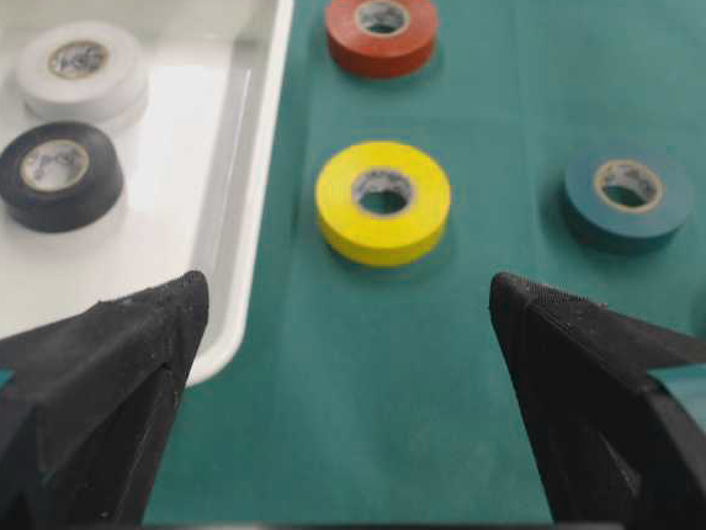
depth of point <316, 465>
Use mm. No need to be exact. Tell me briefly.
Somewhere near 371 mm.

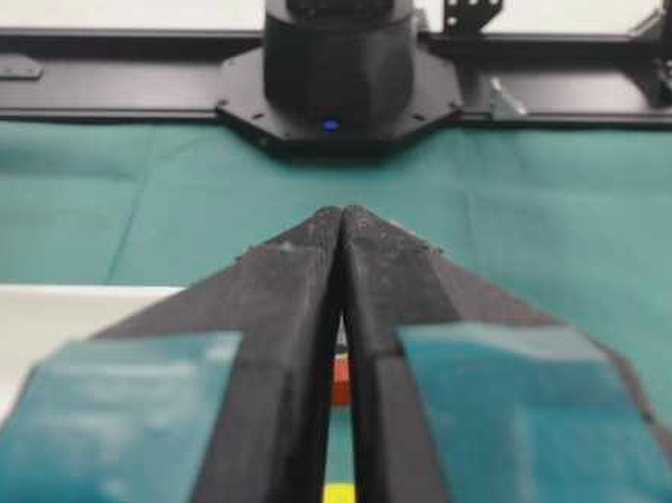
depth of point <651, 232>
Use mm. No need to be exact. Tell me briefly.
Somewhere near 705 mm.

